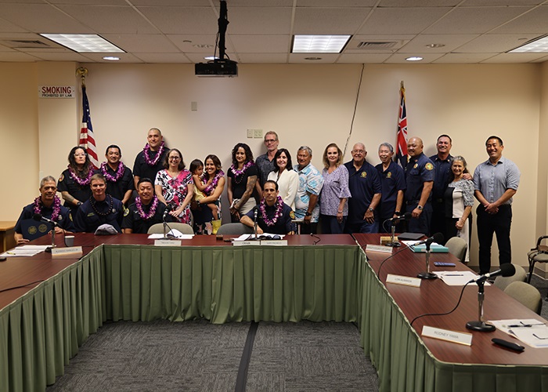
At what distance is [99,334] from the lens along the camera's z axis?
4395 millimetres

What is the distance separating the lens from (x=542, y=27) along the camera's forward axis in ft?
16.6

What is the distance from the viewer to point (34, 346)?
3176 millimetres

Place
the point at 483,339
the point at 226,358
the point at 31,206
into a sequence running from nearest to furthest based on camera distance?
1. the point at 483,339
2. the point at 226,358
3. the point at 31,206

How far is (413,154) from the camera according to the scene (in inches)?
262

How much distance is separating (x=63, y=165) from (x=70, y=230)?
2164 millimetres

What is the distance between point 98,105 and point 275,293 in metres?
4.30

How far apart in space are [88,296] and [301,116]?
4195mm

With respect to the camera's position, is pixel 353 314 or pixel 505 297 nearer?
pixel 505 297

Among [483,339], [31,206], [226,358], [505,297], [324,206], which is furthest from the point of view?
[324,206]

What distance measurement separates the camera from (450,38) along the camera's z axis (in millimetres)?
5562

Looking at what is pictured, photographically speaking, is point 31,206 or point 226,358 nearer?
point 226,358

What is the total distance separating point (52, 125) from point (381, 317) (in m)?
5.64

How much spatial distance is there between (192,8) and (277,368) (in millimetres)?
2987

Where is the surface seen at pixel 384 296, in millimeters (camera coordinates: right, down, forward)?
(696, 632, 3287)

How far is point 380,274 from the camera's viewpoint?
362 centimetres

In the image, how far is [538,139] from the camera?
7340mm

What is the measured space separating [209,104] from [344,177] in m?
2.29

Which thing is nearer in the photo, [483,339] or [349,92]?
[483,339]

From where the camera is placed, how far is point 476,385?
2.14 meters

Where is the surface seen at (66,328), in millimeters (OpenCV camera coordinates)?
(-1459, 929, 3686)

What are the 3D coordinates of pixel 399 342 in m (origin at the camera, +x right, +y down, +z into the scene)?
(0.68, 0.79, 2.82)

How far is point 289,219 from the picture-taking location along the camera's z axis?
208 inches
